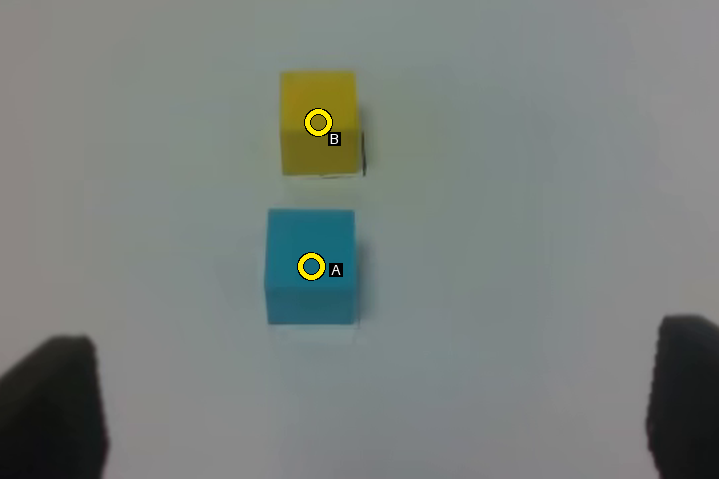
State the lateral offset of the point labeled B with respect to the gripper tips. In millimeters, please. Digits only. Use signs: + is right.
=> -6
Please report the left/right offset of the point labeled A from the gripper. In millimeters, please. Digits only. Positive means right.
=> -9
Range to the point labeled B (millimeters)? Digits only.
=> 299
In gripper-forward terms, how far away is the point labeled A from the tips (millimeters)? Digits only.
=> 133
